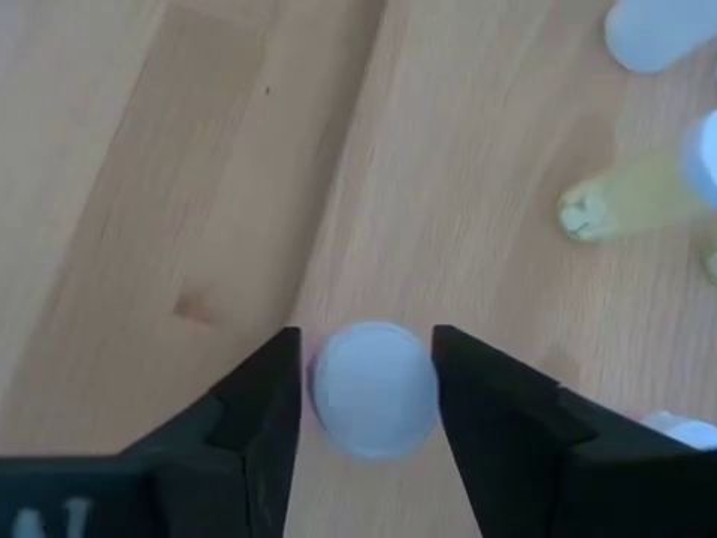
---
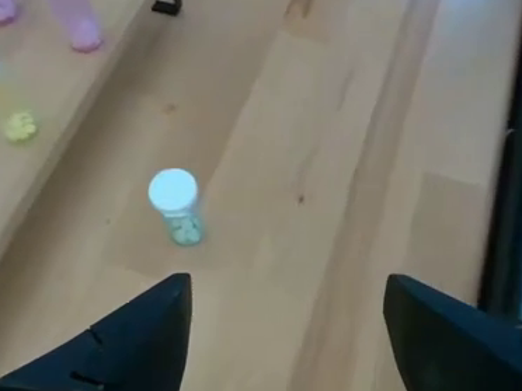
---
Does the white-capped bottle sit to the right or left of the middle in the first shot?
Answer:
Right.
